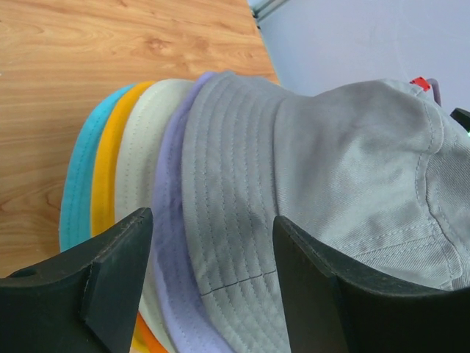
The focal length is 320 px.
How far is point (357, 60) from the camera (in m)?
0.721
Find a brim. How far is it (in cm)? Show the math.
Pixel: (228, 173)
Opposite edges: (183, 211), (276, 213)
Span in pixels = sqrt((276 - 183)^2 + (213 - 211)^2) = 93 px
Actual span ≈ 4.7 cm
Depth = focal length * actual span / span in pixels = 320 * 4.7 / 93 = 16.2 cm
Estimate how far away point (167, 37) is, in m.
0.502
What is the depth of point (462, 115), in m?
0.363
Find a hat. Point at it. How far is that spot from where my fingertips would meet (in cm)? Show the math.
Where the fingertips would meet: pixel (212, 219), depth ≈ 14.9 cm
Hat: pixel (351, 159), depth ≈ 15.6 cm
Forward = object depth - fingertip depth = 15.6 - 14.9 = 0.7 cm
Right of the fingertips ≈ 6.9 cm
Down from the fingertips ≈ -2.8 cm
Total distance = sqrt(forward^2 + right^2 + down^2) = sqrt(0.7^2 + 6.9^2 + (-2.8)^2) = 7.5 cm
